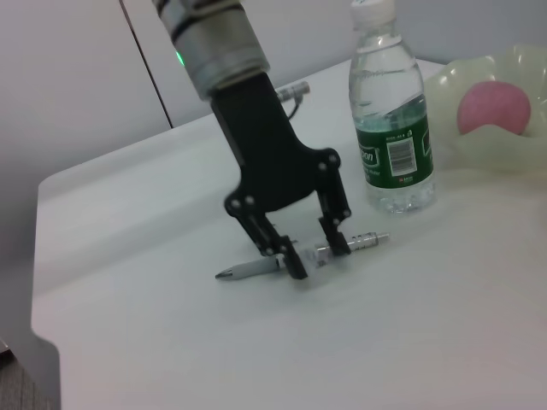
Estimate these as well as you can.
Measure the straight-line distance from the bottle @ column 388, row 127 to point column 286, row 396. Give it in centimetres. 21.7 centimetres
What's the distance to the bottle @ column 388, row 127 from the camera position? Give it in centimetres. 41.0 centimetres
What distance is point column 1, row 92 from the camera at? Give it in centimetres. 74.0 centimetres
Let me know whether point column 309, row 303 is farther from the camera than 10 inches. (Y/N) Y
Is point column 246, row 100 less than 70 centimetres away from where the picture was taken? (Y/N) Y
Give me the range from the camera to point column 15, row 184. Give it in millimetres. 797 millimetres
